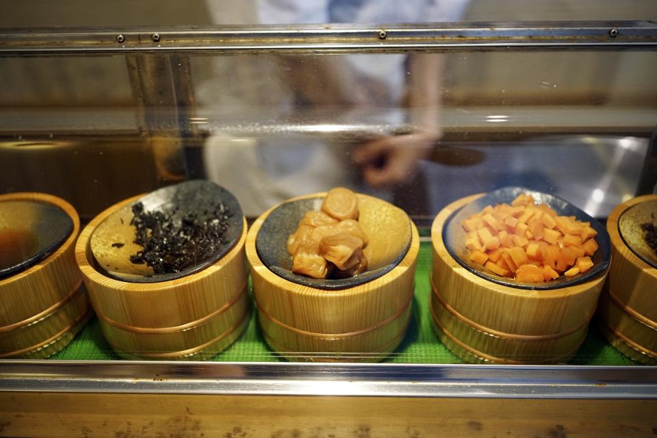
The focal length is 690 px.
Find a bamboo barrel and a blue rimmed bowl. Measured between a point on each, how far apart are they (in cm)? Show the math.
Bamboo barrel: at (505, 311), depth ≈ 70.5 cm
Blue rimmed bowl: at (540, 198), depth ≈ 82.8 cm
Offset in the image plane ≈ 14.2 cm
Depth offset = 82.8 - 70.5 = 12.3 cm
Distance = √(offset in the image plane² + depth offset²) = √(14.2² + 12.3²) = 18.8 cm
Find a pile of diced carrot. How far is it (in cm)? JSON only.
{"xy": [530, 241], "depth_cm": 74.7}
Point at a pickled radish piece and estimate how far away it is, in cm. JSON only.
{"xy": [341, 250], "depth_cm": 72.6}
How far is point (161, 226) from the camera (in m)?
0.821
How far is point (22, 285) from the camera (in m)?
0.728
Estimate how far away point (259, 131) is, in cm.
84.1
